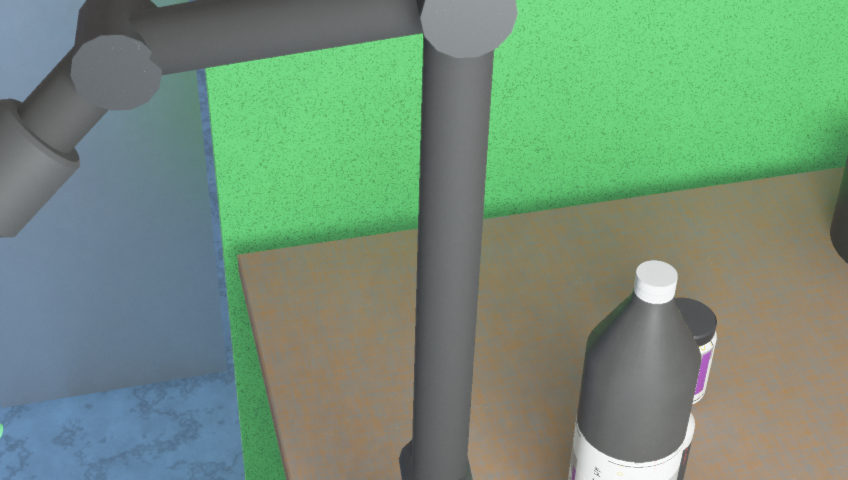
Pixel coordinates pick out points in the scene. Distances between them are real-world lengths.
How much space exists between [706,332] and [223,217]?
56.2cm

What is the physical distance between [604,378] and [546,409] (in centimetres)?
29.9

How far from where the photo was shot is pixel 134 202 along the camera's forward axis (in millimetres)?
2333

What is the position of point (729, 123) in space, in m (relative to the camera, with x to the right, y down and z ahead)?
(0.367, -0.140, 1.595)

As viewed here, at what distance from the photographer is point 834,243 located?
1.489m

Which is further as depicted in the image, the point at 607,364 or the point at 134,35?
the point at 607,364

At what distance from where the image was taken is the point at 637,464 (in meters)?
1.034

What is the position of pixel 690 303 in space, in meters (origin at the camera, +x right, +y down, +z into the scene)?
(0.255, 0.061, 1.269)

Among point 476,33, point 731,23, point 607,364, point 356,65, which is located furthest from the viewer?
point 731,23

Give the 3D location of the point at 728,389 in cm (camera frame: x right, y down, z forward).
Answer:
(30.1, 14.8, 131.4)

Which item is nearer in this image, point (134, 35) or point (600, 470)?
point (134, 35)

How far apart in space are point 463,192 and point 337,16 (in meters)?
0.136

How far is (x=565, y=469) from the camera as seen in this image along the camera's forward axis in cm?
122.9

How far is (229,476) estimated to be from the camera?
2.435 meters

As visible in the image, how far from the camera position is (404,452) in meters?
1.016

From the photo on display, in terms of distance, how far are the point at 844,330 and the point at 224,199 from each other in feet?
2.235

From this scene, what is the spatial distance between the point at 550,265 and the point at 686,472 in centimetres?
31.3

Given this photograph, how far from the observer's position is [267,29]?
76.4 centimetres

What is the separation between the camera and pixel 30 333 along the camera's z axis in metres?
2.456

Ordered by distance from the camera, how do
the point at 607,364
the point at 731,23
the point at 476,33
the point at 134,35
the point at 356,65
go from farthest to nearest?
the point at 731,23 > the point at 356,65 > the point at 607,364 > the point at 134,35 > the point at 476,33

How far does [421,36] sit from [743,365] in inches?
18.80

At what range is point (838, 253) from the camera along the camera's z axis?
1.481m
